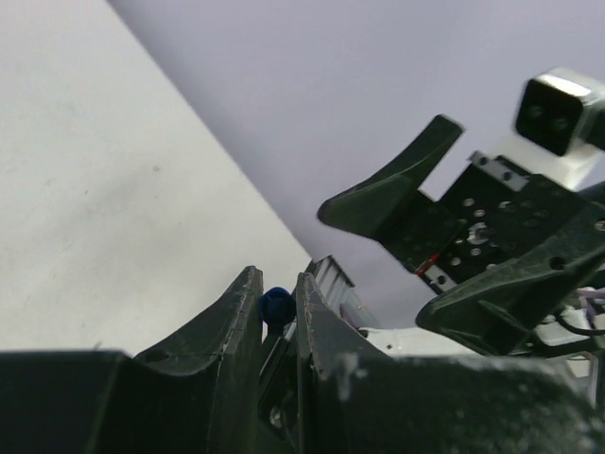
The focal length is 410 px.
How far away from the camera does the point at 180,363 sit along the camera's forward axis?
2.61 inches

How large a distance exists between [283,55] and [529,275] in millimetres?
640

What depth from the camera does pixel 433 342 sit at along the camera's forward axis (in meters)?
0.563

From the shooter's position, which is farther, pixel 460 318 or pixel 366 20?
pixel 366 20

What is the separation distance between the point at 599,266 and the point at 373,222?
0.128 meters

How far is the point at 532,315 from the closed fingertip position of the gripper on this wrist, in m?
0.158

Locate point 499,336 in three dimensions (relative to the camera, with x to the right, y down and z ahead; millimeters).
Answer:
(111, 61, 230)

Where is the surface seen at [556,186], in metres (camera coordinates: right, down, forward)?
(0.149, -0.024, 0.242)

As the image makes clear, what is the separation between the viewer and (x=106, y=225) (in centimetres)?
53.8

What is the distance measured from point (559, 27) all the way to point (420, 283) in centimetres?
50.5

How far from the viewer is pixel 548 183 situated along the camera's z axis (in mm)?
246

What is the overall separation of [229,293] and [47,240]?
454 millimetres

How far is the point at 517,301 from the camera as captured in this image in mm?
227

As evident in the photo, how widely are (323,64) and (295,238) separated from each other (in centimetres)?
35.1

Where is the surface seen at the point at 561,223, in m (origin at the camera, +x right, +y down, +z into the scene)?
(0.147, -0.002, 0.234)

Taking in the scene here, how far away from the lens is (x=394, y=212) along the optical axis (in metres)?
0.288

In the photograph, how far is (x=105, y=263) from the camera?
0.514 meters

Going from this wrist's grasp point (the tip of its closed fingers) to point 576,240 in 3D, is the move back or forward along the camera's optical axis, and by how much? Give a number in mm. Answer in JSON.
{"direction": "forward", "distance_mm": 64}

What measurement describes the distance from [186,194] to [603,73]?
2.172 feet

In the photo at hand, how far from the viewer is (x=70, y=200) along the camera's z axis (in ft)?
1.693

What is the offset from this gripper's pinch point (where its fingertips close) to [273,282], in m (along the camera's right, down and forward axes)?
(-0.044, 0.081, 0.588)

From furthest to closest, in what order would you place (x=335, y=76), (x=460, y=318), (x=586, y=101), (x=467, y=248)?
1. (x=335, y=76)
2. (x=467, y=248)
3. (x=586, y=101)
4. (x=460, y=318)

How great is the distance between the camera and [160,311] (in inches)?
21.36

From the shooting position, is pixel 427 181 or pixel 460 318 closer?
pixel 460 318

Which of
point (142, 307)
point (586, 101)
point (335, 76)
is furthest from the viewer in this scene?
point (335, 76)

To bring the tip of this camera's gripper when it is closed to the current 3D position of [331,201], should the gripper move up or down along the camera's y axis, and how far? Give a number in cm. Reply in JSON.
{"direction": "up", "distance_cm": 3.4}

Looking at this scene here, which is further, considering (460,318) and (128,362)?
(460,318)
